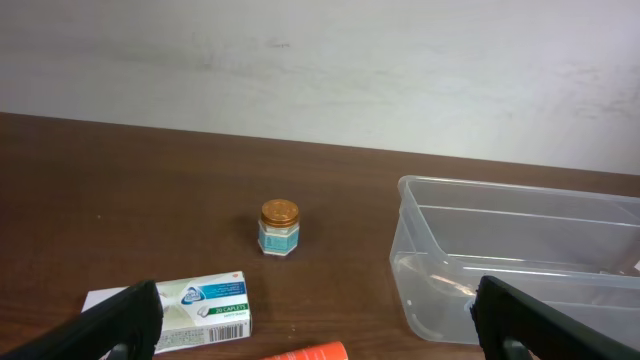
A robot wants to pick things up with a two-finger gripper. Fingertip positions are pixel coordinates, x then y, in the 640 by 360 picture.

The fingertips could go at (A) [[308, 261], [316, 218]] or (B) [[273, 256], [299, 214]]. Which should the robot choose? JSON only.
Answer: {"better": "B", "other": "misses"}

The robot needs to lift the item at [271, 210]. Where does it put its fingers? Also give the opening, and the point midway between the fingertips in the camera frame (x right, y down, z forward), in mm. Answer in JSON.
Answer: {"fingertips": [[257, 246], [303, 222]], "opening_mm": 64, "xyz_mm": [-42, 57, 350]}

